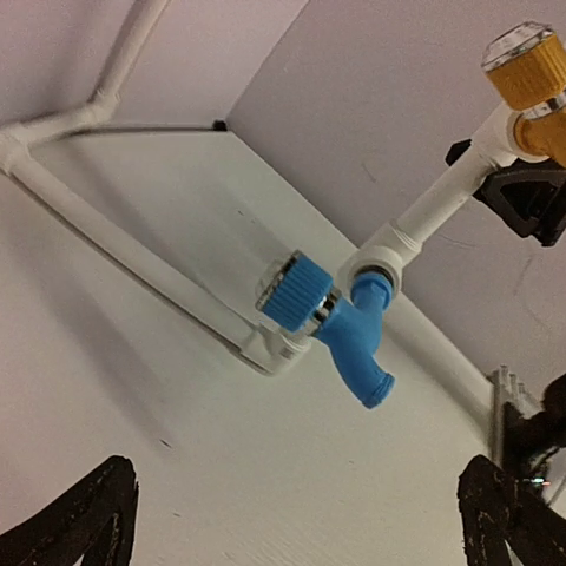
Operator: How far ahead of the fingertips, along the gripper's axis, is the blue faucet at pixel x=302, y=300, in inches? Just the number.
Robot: 4.3
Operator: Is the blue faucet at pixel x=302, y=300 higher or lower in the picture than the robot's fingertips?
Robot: higher
